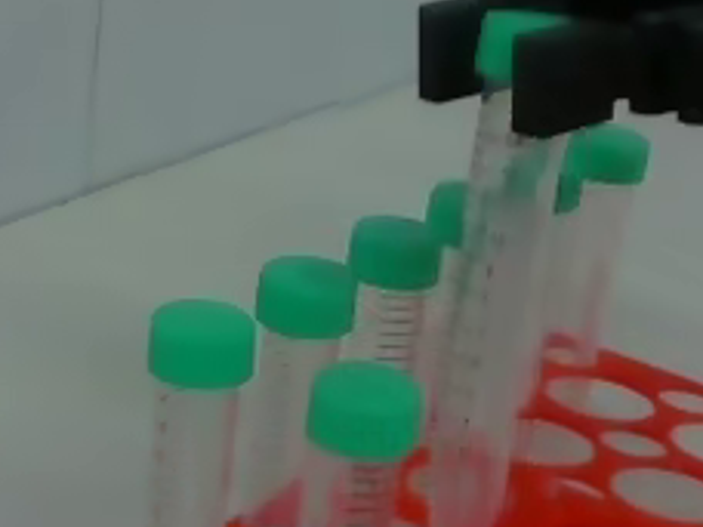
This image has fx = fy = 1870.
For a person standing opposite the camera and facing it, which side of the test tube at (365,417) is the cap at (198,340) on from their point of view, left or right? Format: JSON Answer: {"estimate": "right"}
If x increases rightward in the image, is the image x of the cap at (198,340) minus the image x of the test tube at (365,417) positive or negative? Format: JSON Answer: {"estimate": "negative"}
